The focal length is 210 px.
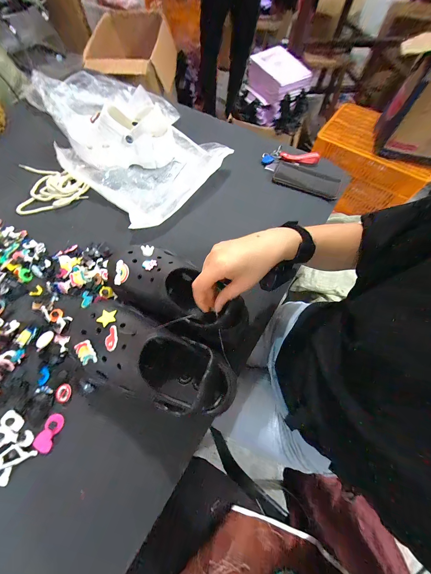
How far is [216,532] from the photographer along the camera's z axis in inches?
19.69

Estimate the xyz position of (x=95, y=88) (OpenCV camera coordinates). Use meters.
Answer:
(-0.369, -0.612, 0.642)

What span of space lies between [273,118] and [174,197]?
3.707ft

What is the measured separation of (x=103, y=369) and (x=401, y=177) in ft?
5.443

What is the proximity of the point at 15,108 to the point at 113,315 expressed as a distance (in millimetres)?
811

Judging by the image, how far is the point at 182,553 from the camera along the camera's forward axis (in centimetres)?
48.5

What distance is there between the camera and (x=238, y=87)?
1169 millimetres

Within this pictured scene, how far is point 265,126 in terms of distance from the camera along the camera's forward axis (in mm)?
1234

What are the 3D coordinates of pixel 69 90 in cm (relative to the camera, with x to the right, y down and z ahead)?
(-45.4, -61.1, 64.7)

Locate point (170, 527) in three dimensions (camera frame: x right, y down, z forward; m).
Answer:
(-0.108, 0.582, 0.502)

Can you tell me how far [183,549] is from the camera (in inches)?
19.21

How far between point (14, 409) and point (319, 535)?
704mm

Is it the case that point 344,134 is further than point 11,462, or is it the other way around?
point 344,134

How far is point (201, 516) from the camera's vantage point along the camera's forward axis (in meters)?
0.510

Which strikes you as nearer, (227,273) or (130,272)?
(227,273)

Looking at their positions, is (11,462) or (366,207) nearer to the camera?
(11,462)

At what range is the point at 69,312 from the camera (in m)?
0.382

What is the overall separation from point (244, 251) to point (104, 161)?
48.8cm

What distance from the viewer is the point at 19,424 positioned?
314 millimetres

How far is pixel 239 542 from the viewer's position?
49.4 centimetres

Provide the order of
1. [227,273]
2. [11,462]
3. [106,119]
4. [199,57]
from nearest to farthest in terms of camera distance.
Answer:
[227,273], [11,462], [106,119], [199,57]

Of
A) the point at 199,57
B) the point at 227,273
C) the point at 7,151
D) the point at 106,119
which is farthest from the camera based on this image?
the point at 199,57

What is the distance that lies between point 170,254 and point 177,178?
243 millimetres
